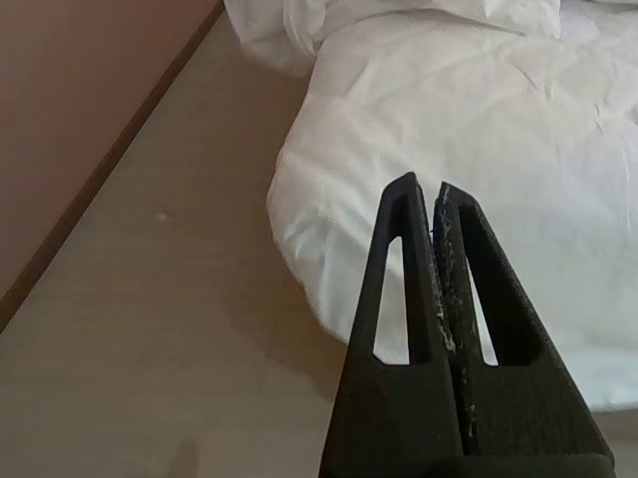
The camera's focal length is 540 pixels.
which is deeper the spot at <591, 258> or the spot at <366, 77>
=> The more distant is the spot at <366, 77>.
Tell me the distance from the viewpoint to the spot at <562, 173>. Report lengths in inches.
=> Maybe 20.3 inches.
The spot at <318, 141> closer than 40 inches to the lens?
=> Yes
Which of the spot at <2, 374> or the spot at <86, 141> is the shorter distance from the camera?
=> It looks like the spot at <2, 374> is nearer.
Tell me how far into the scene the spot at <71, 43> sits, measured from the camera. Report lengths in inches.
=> About 54.8 inches from the camera.
